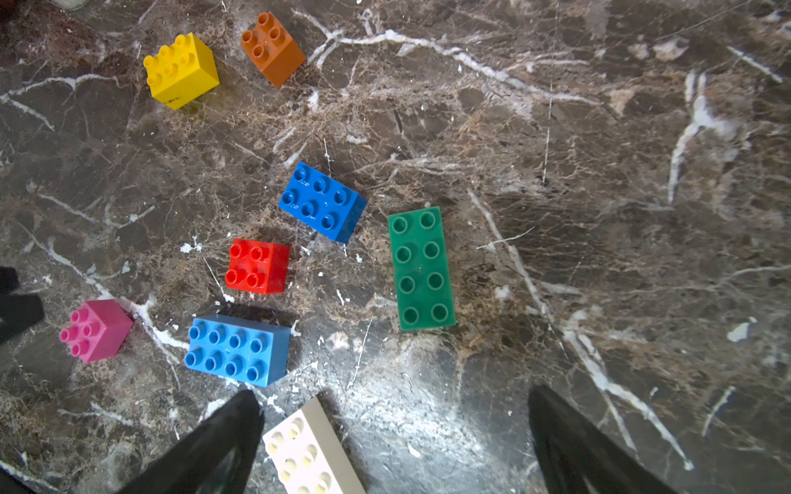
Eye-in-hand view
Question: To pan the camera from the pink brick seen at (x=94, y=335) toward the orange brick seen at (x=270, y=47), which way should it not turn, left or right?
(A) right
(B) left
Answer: (B)

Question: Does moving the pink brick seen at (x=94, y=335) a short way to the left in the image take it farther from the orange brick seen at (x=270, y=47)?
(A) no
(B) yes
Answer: (B)

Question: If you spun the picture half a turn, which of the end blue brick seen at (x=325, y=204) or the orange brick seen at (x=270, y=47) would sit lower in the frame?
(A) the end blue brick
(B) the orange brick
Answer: (B)

